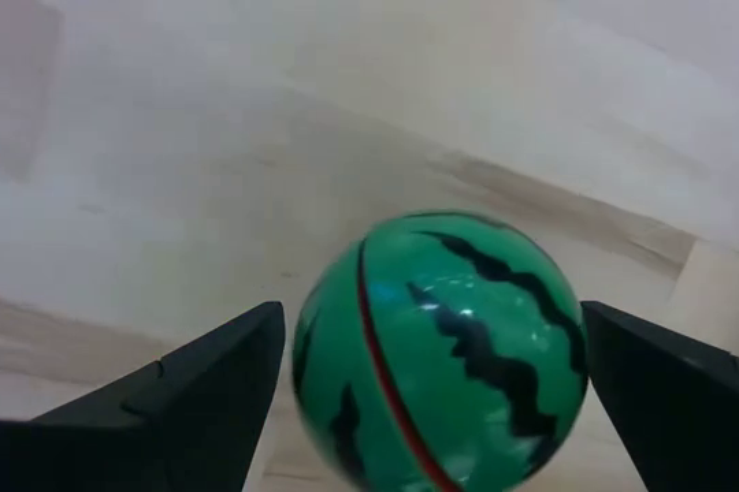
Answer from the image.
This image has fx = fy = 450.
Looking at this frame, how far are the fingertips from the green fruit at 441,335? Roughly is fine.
Around 4 cm.
